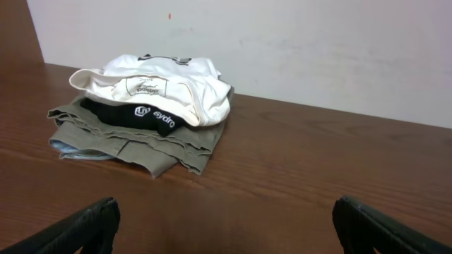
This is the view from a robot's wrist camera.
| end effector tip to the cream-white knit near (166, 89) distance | 0.279 meters. |
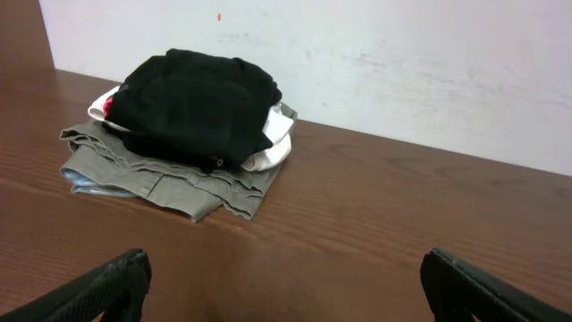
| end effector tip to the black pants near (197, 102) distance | 0.246 meters. |
